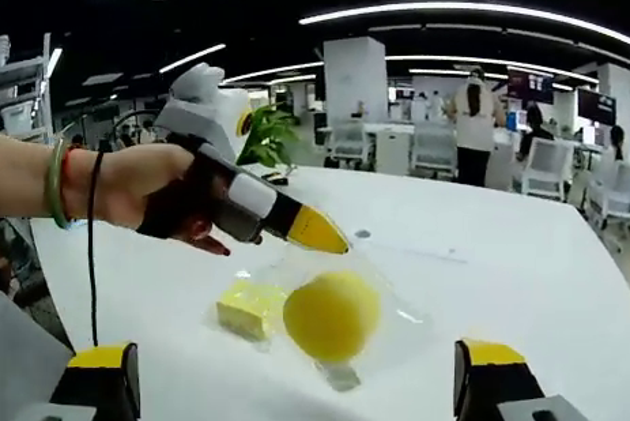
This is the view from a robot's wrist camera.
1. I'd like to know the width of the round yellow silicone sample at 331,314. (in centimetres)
~7.3cm
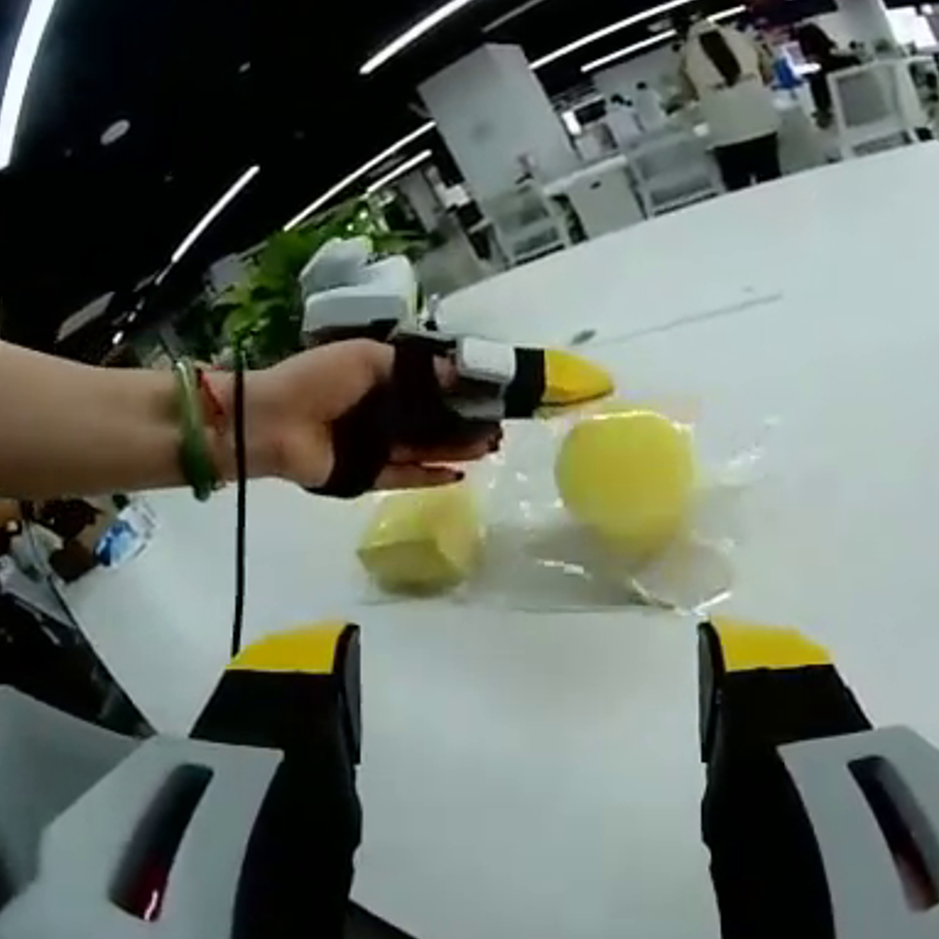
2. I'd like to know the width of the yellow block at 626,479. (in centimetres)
~8.0cm
